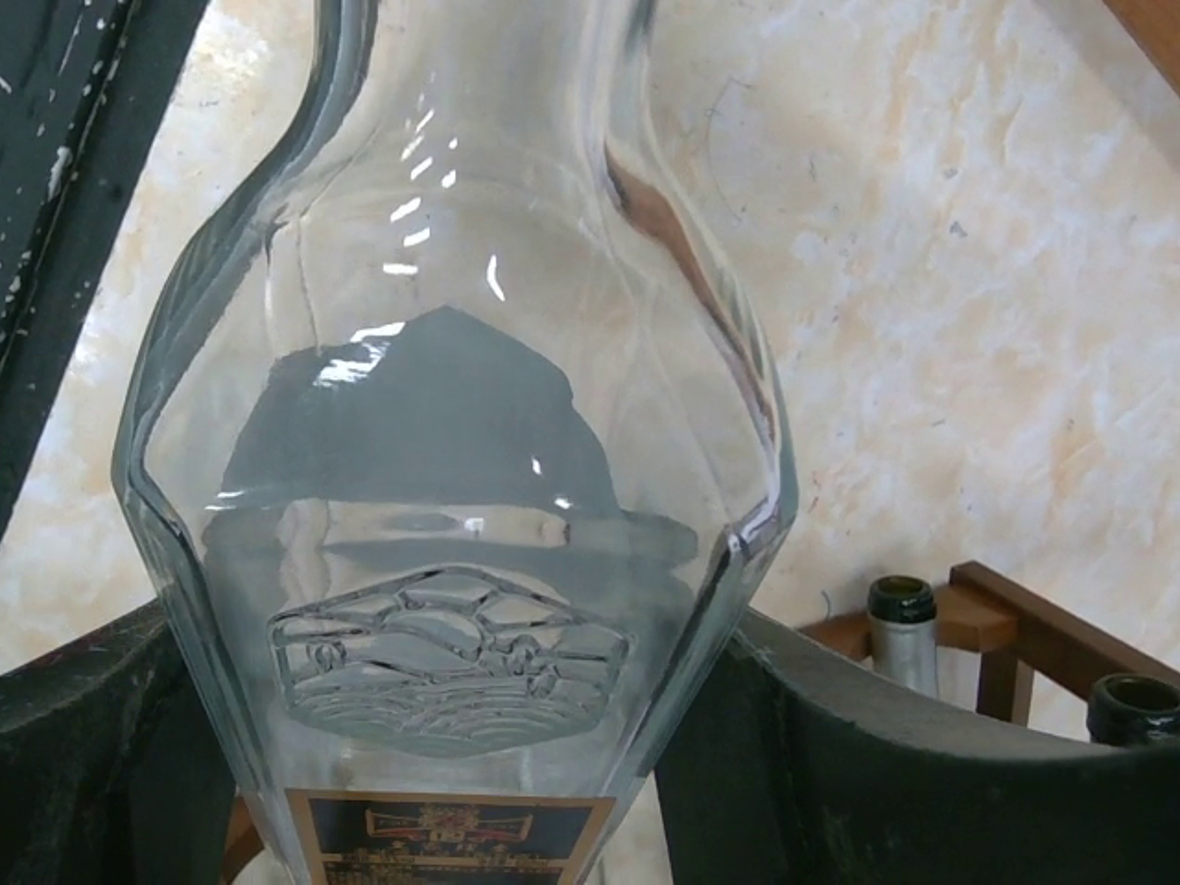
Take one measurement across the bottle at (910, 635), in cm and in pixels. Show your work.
Real span ≈ 2.7 cm
Edge pixels: (872, 637), (934, 635)
Apparent span = √((934 - 872)² + (637 - 635)²) = 62 px
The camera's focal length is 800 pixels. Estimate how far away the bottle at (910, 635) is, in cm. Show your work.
Depth = focal length × real span / apparent span = 800 × 2.7 / 62 = 34.8 cm
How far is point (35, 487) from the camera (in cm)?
29.1
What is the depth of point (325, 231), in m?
0.07
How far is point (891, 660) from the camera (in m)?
0.37
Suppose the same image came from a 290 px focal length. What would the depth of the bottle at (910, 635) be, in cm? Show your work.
Depth = focal length × real span / apparent span = 290 × 2.7 / 62 = 12.6 cm
